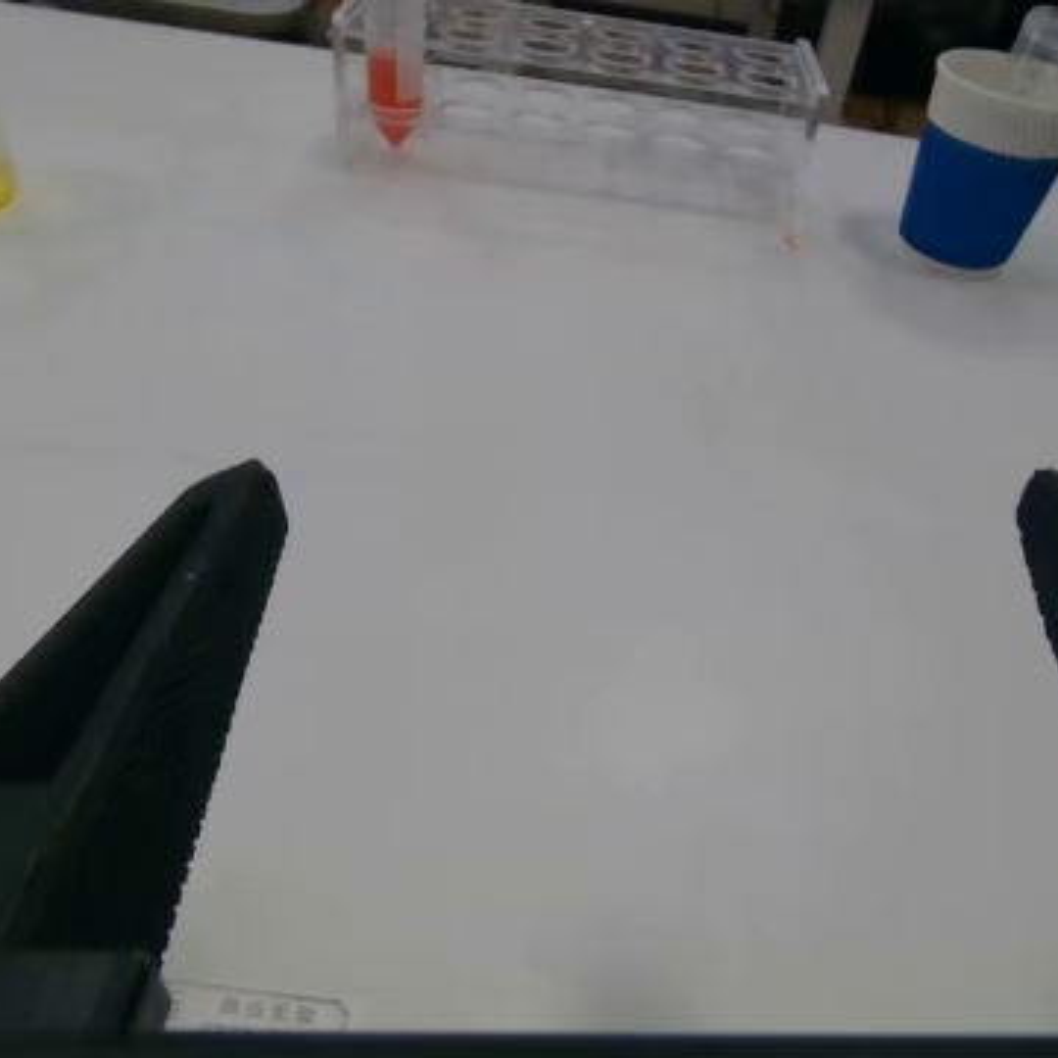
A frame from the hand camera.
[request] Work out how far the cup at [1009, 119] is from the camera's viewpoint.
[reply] 426 mm
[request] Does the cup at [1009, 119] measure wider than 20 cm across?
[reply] no
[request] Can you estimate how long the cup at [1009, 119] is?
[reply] 102 mm
